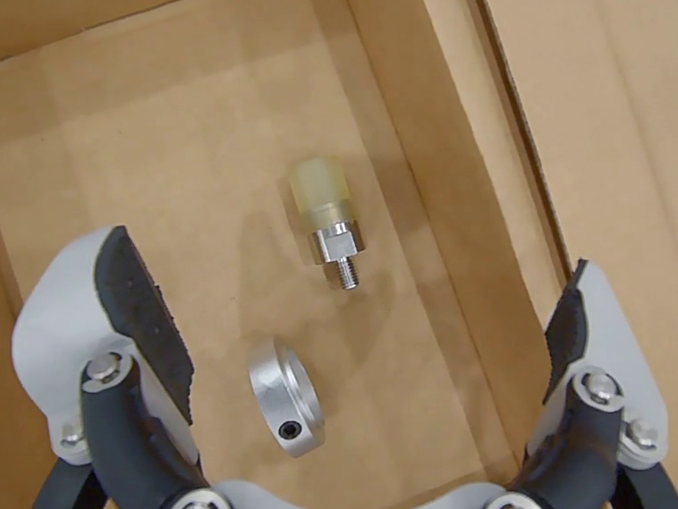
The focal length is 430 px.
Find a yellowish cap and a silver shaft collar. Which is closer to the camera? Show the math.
Yellowish cap: pixel (326, 216), depth ≈ 18.9 cm
Silver shaft collar: pixel (286, 407), depth ≈ 15.8 cm
Depths: 15.8 < 18.9
Closer to the camera: silver shaft collar
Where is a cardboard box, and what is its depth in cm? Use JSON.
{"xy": [94, 56], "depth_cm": 20.2}
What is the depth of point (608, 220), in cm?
15.6
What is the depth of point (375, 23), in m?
0.192
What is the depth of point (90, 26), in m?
0.200
